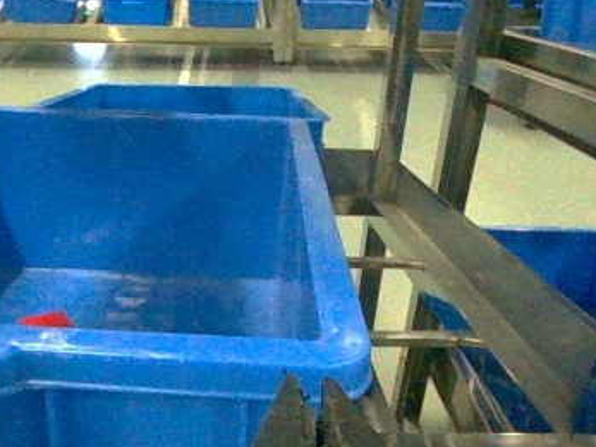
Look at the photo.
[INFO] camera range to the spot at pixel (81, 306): 63.4 cm
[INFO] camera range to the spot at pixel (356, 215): 115.6 cm
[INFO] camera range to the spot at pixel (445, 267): 86.2 cm
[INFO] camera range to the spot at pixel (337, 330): 24.5 cm
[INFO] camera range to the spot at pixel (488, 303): 73.9 cm
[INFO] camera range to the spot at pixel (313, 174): 47.0 cm
